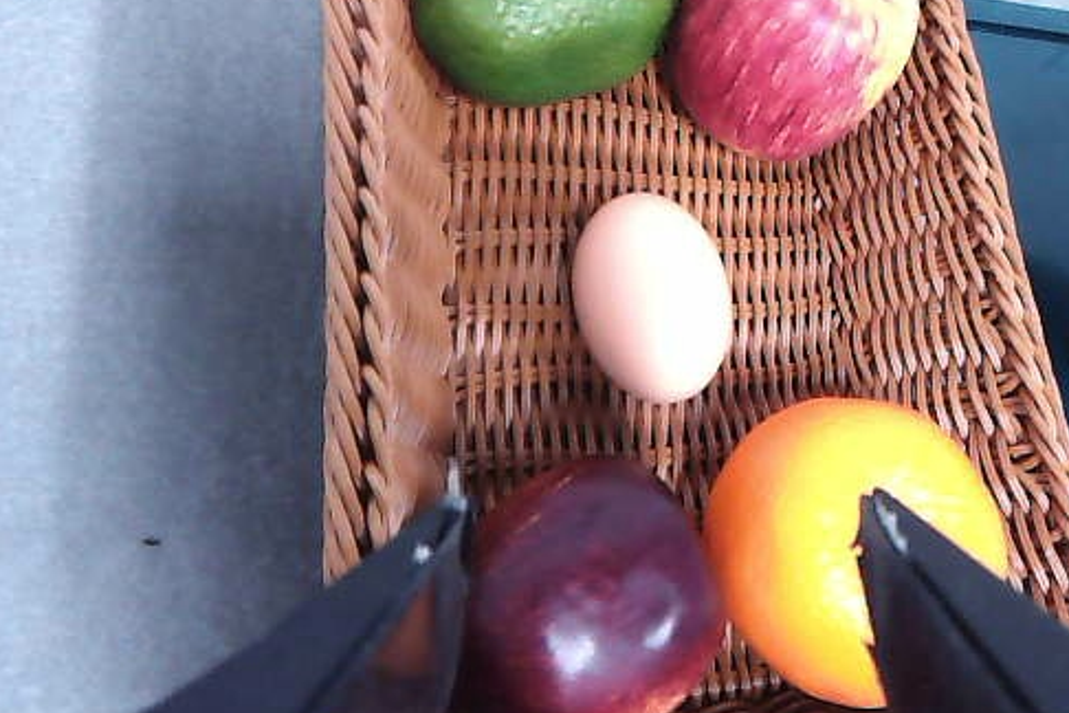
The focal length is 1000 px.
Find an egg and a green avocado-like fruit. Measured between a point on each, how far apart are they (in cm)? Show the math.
Egg: pixel (652, 295), depth ≈ 26.8 cm
Green avocado-like fruit: pixel (544, 1), depth ≈ 27.2 cm
Difference in the image plane ≈ 8.5 cm
Depth difference = 27.2 − 26.8 = 0.4 cm
Straight-line distance = √(difference in the image plane² + depth difference²) = √(8.5² + 0.4²) = 8.5 cm
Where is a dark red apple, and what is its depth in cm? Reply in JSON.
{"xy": [588, 608], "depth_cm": 21.1}
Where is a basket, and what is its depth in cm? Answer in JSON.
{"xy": [383, 196], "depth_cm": 23.3}
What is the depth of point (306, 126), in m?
0.30
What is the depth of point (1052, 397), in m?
0.29
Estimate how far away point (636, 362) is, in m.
0.27
